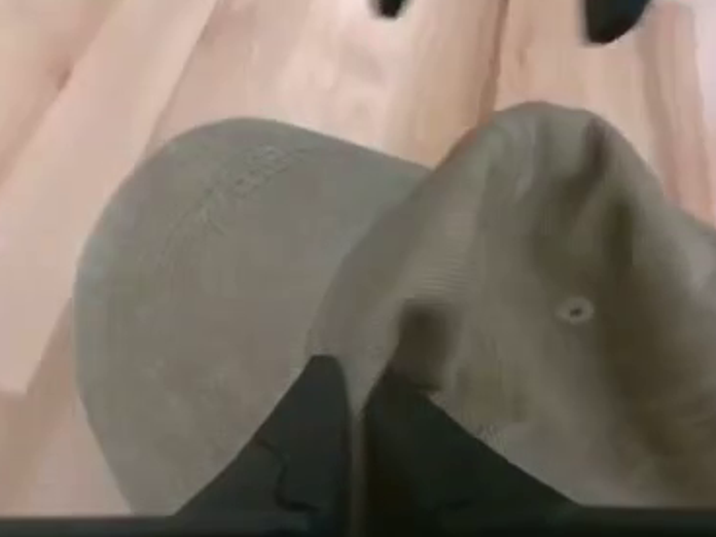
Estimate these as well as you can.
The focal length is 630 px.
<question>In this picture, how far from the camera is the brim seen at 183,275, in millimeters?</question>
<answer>It's about 165 mm away.</answer>
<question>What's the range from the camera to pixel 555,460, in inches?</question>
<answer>5.7 in.</answer>
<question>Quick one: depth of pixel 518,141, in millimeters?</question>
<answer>The camera is 145 mm from pixel 518,141.</answer>
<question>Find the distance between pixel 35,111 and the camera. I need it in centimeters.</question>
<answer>Maybe 25.2 cm.</answer>
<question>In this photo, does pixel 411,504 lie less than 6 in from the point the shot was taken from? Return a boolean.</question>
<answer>true</answer>
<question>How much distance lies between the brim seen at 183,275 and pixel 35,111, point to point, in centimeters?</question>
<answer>The distance is about 14.1 cm.</answer>
